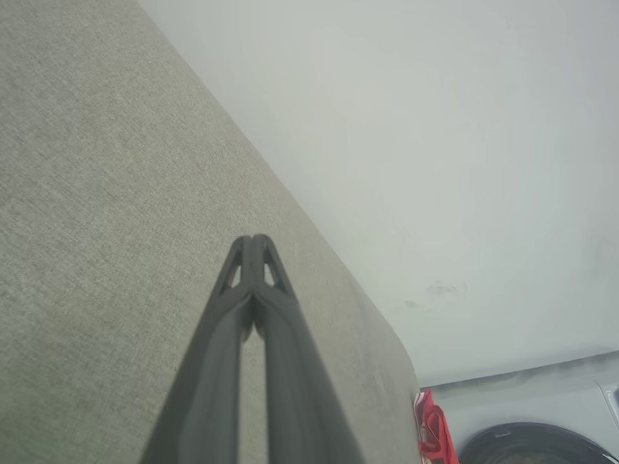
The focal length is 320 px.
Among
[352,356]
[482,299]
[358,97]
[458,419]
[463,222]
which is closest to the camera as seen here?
[352,356]

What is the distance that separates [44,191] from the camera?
0.484 ft

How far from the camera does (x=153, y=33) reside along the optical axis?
0.321 metres

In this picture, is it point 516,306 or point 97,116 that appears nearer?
point 97,116

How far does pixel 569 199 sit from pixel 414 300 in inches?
16.66

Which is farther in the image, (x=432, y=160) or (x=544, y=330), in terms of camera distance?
(x=544, y=330)

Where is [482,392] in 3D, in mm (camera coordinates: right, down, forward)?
(589, 548, 1162)

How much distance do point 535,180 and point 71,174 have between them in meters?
0.808

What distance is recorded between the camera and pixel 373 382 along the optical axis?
0.435 meters

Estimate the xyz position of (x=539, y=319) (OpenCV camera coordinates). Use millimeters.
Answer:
(656, 252, 984)

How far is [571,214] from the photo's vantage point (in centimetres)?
75.2

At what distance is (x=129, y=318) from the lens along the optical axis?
167mm

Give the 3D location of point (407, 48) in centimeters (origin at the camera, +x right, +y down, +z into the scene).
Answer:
(16.3, -31.0, 53.8)

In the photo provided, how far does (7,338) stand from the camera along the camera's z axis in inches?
4.58

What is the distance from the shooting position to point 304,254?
0.409m

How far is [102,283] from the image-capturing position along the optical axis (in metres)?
0.159

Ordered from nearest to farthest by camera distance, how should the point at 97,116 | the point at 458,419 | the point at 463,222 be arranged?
the point at 97,116, the point at 463,222, the point at 458,419

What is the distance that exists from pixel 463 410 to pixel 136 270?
1.275 meters

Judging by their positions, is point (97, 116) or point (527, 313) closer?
point (97, 116)

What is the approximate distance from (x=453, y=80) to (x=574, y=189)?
0.377m

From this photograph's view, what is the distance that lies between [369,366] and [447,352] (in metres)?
0.769

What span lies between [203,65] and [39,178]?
484mm

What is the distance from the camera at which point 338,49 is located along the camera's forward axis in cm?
53.6
